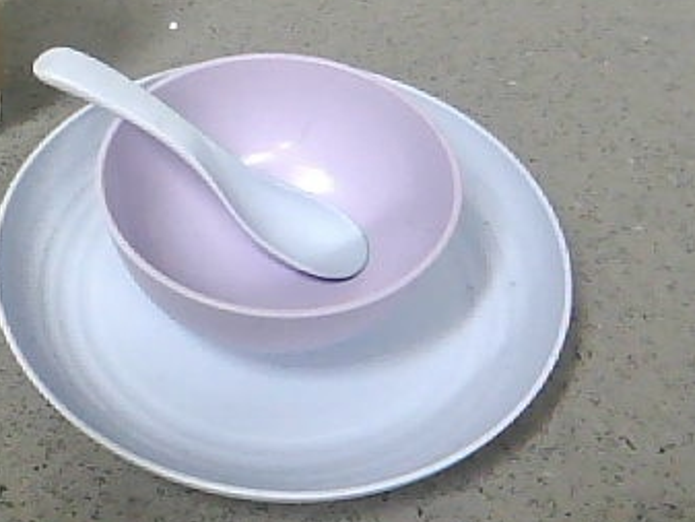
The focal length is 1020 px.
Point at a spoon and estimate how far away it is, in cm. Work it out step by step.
Position in the image: (298, 227)
Opposite edges: (36, 62), (362, 269)
Size in pixels = sqrt((362 - 36)**2 + (269 - 62)**2) = 386 px
Physical size ~ 14.8 cm
Distance = focal length * physical size / size in pixels = 1020 * 14.8 / 386 = 39.1 cm
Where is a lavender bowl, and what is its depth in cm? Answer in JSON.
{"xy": [312, 120], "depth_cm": 42.5}
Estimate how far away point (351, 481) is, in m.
0.353
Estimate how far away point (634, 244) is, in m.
0.445
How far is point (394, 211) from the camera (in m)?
0.414
